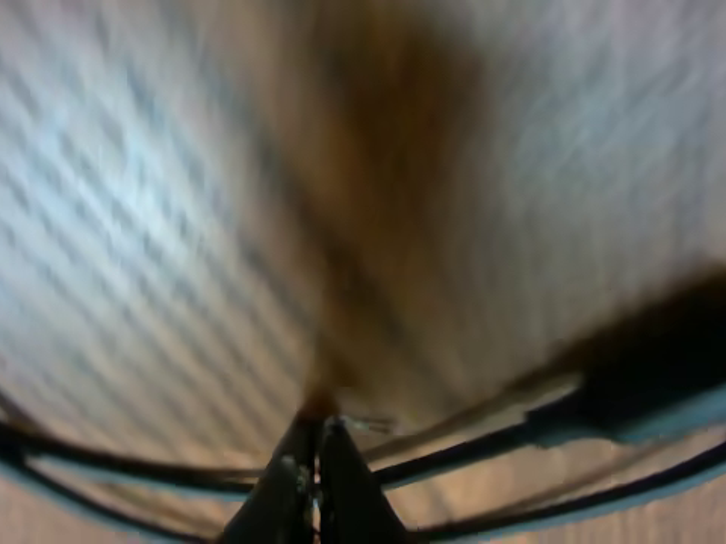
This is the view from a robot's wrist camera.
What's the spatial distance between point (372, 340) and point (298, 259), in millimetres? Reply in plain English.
Somewhere around 19 millimeters.
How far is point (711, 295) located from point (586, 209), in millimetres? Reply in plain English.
It's about 26 millimeters.
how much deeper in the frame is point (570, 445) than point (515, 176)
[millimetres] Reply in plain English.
33 millimeters.
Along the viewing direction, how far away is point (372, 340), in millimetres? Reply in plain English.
80 millimeters from the camera.
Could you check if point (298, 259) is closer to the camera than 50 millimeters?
no
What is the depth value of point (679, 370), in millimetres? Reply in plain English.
The depth is 79 millimeters.
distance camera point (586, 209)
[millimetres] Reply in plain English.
66 millimeters or so.
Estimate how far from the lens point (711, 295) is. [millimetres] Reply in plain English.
The depth is 75 millimeters.
